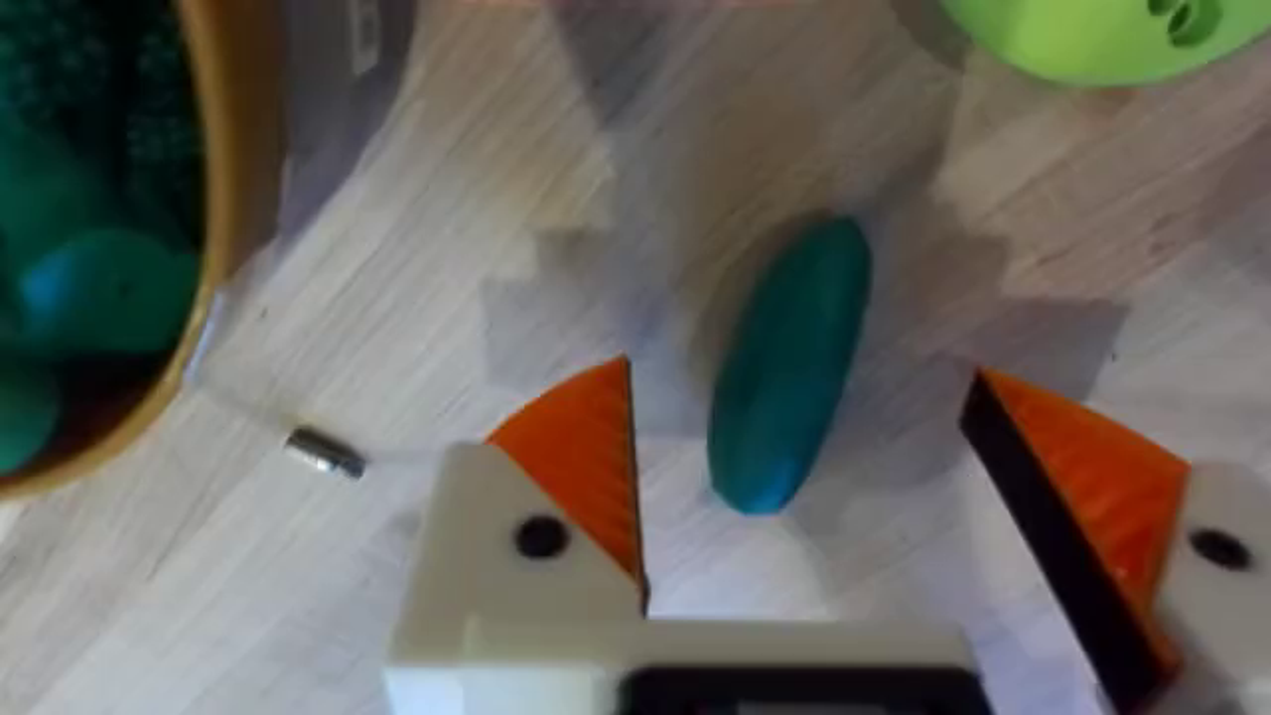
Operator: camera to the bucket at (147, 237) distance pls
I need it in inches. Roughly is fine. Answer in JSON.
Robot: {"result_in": 4}
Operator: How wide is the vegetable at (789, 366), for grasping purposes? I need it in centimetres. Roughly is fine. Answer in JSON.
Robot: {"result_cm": 3}
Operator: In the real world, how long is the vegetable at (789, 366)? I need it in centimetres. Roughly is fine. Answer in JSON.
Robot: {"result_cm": 9}
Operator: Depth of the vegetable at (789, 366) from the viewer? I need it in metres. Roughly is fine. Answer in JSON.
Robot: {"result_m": 0.18}
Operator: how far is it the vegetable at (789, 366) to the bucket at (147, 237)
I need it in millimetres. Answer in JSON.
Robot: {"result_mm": 132}
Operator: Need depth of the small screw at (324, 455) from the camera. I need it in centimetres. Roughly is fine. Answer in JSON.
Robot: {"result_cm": 23}
